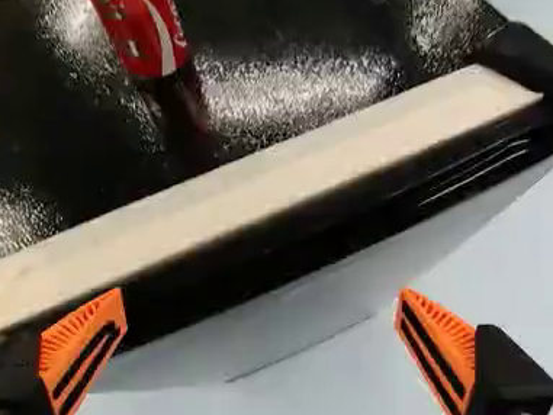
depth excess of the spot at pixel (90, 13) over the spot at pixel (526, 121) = 8.4 centimeters
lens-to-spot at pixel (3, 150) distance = 27.3 centimeters
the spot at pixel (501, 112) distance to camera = 26.5 centimeters
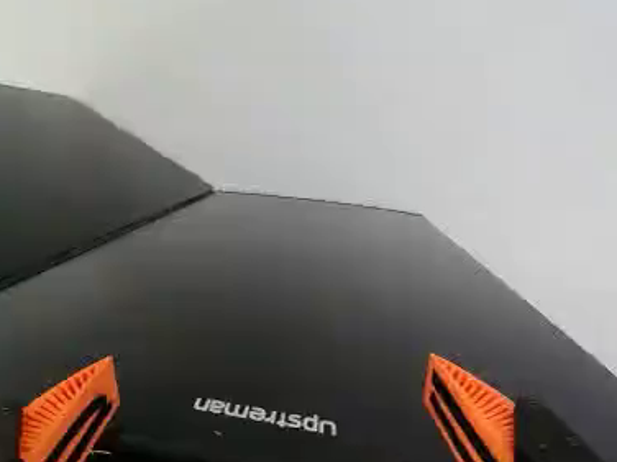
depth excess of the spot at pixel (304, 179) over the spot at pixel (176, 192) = 17.6 centimeters
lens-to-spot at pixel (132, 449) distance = 15.0 centimeters
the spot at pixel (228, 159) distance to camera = 90.5 centimeters
